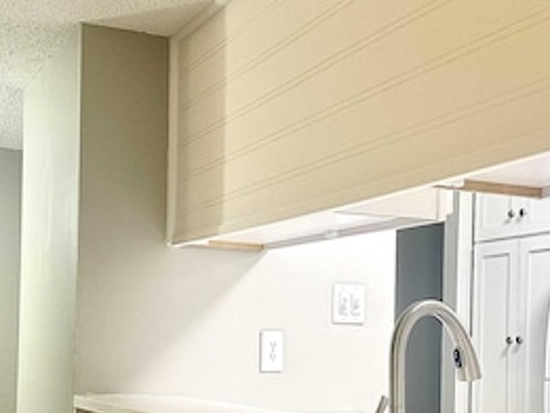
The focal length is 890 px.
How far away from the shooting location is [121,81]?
2.74 m

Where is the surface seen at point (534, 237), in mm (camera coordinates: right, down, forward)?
(1212, 149, 4237)

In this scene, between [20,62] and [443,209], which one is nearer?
[443,209]

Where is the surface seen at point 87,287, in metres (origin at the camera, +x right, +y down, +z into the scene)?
(-0.55, 0.24, 2.59)

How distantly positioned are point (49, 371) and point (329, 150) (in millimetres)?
1386

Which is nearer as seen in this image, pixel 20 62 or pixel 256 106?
pixel 256 106

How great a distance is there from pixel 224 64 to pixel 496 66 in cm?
115

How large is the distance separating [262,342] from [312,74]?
1088mm

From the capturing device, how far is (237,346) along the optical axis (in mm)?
2756

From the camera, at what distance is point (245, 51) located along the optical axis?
2.33 meters

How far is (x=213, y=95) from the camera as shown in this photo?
250 centimetres

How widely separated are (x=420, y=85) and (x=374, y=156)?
6.9 inches

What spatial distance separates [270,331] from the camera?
2.81m

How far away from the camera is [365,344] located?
9.59 ft

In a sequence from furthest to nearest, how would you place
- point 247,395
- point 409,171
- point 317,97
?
point 247,395 > point 317,97 > point 409,171

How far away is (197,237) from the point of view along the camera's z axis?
2549 millimetres

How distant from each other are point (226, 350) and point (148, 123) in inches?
28.9

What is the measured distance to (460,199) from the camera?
4802 mm

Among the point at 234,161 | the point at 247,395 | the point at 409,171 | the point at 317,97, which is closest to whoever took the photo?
the point at 409,171

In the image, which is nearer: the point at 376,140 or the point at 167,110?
the point at 376,140

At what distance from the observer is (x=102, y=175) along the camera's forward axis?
2664 mm

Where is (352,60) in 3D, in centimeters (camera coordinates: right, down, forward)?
(15, -28, 181)

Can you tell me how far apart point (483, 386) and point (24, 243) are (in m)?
2.44
